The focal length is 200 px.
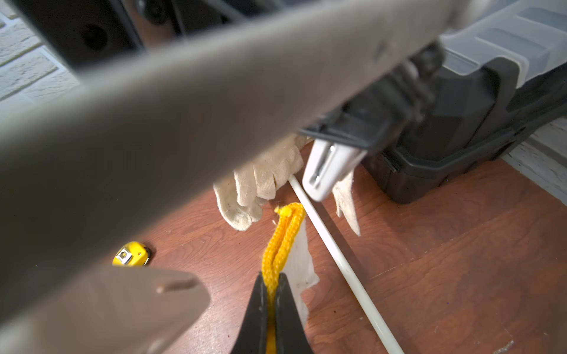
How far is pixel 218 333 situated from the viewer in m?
0.271

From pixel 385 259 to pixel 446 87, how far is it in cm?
19.8

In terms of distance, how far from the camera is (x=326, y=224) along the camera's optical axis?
30.7 cm

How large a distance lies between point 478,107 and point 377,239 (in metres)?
0.180

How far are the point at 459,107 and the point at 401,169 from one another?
0.075m

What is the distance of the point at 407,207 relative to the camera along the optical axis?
28.8 centimetres

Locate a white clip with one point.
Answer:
(327, 172)

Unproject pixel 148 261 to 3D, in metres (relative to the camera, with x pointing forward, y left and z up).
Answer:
(0.358, 0.225, -0.148)

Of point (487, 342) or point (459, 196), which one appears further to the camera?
point (459, 196)

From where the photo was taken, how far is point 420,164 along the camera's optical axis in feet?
0.670

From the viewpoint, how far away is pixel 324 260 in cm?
28.2

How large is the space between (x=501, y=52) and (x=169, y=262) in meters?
0.473

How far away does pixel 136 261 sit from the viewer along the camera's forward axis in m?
0.341

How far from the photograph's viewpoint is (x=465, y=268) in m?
0.236

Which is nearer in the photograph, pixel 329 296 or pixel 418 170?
pixel 418 170

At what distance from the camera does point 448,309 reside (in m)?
0.223

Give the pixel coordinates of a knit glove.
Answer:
[264,176]

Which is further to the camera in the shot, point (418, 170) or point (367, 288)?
point (367, 288)

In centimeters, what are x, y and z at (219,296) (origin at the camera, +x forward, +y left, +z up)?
(29.5, 8.0, -17.0)
